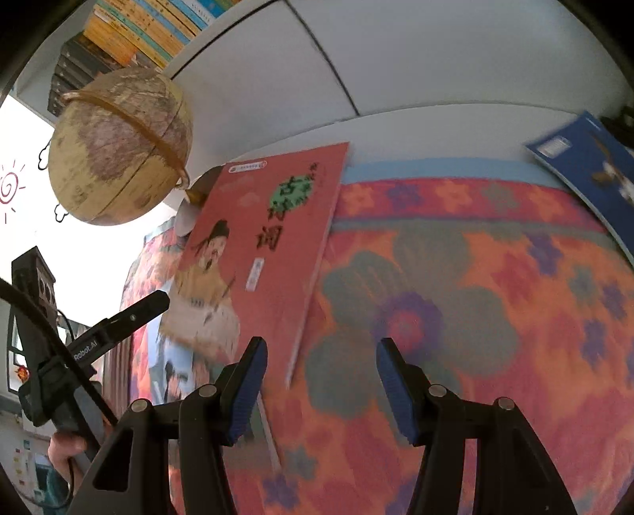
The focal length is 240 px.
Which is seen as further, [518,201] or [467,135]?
[467,135]

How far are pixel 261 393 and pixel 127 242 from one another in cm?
66.3

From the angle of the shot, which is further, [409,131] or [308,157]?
[308,157]

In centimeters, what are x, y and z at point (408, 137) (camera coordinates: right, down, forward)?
(8.3, -13.4, 18.8)

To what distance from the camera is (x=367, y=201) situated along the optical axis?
179mm

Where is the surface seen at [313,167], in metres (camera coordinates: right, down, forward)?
(-0.006, -0.109, 0.217)

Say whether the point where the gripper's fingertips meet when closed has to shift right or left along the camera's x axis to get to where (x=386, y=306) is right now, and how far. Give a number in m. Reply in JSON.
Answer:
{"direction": "right", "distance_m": 0.038}

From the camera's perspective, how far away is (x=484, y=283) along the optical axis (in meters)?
0.116

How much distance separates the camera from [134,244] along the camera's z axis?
475mm

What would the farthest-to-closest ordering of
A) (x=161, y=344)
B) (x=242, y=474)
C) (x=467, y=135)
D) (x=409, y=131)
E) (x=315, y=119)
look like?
(x=315, y=119) → (x=161, y=344) → (x=409, y=131) → (x=467, y=135) → (x=242, y=474)

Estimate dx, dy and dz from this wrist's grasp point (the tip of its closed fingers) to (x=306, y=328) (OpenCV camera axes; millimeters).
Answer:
(-10, -5, 30)

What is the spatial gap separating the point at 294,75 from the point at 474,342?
0.289 m

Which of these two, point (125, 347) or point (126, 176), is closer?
point (126, 176)

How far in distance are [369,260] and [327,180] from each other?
0.298 ft

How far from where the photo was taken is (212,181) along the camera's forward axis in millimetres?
284

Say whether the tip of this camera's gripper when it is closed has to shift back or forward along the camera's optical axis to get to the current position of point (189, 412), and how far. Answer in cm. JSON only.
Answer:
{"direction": "back", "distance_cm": 7.0}

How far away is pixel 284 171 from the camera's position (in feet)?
0.764

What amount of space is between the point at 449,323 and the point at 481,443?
0.074 m

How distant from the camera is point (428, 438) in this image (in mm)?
59

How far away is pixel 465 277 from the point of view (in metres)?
0.123

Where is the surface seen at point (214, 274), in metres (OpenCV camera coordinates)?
(-0.097, -0.006, 0.210)

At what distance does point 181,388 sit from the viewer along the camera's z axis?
0.189 metres

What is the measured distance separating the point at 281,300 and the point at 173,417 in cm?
12.0

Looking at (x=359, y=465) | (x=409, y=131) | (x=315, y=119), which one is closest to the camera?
(x=359, y=465)

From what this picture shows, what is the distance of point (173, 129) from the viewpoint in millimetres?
166

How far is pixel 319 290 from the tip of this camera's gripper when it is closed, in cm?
4.7

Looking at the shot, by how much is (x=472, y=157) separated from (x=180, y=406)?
0.773 feet
